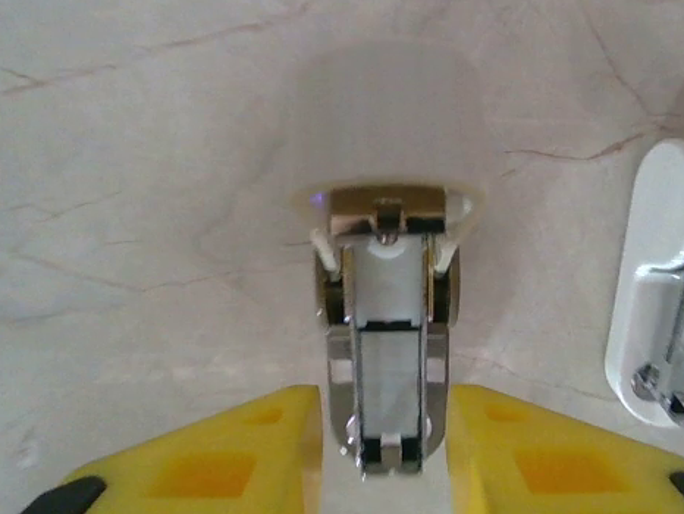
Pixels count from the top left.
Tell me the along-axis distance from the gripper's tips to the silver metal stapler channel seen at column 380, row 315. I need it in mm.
20 mm
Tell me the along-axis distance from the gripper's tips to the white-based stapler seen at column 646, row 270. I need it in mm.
35 mm
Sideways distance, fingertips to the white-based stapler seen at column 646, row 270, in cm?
5.6 cm right
